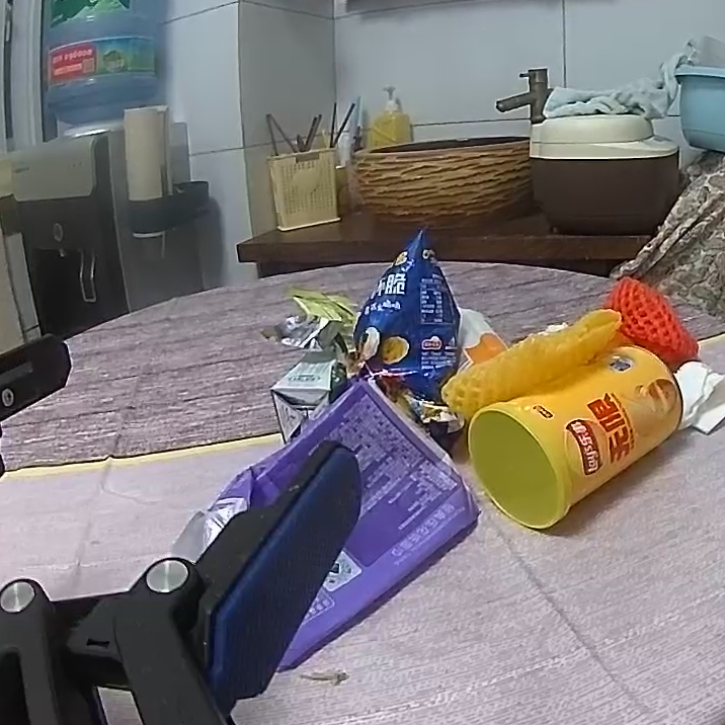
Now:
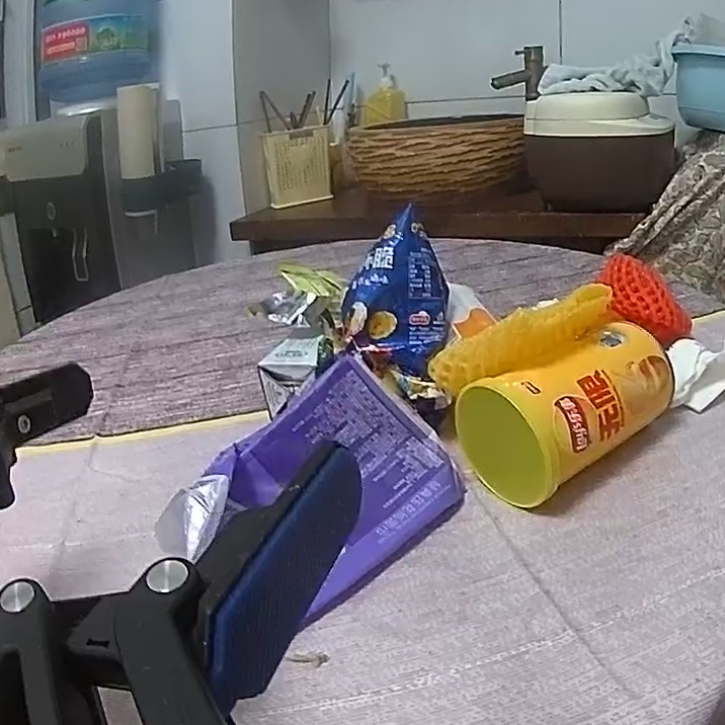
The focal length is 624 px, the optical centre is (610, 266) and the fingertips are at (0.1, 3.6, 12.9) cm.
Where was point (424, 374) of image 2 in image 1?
[437, 398]
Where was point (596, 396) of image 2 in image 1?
[607, 419]
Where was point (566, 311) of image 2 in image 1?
[576, 337]
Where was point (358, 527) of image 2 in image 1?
[364, 537]
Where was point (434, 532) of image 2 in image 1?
[449, 553]
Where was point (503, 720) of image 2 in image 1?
out of view
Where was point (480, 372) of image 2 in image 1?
[492, 396]
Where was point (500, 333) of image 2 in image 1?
[512, 358]
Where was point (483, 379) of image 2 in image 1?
[496, 403]
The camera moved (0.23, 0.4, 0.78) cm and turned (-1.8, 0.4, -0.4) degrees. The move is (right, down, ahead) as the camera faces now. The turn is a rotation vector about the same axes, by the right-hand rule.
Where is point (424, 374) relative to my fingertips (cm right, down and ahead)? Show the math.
In image 1: (437, 398)
Lens distortion: small
Without the rotation = (437, 398) rotated by (1.8, -0.4, 0.4) degrees = (433, 377)
Parallax in x = 433 - 424 = 9 px, too small to triangulate
Depth ≈ 35.9 cm
Right of the camera ≈ -11.2 cm
Down from the camera ≈ 6.5 cm
From the fingertips = (right, down, depth) - fingertips = (-11.2, 6.5, 35.9) - (0.1, 3.6, 12.9) = (-11.3, 2.9, 23.0) cm
Between the fingers? no
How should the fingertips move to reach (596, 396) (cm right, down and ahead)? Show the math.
In image 1: (607, 419)
Lens distortion: small
Without the rotation = (607, 419) rotated by (1.8, -0.4, 0.4) degrees = (602, 398)
Parallax in x = 602 - 596 = 6 px, too small to triangulate
Depth ≈ 32.0 cm
Right of the camera = (x - centre x) × depth / focal length = (596 - 610) × 32.0 / 624 = -0.7 cm
Down from the camera = (y - centre y) × depth / focal length = (396 - 266) × 32.0 / 624 = 6.7 cm
From the fingertips = (right, down, depth) - fingertips = (-0.7, 6.7, 32.0) - (0.1, 3.6, 12.9) = (-0.8, 3.1, 19.1) cm
Between the fingers? no
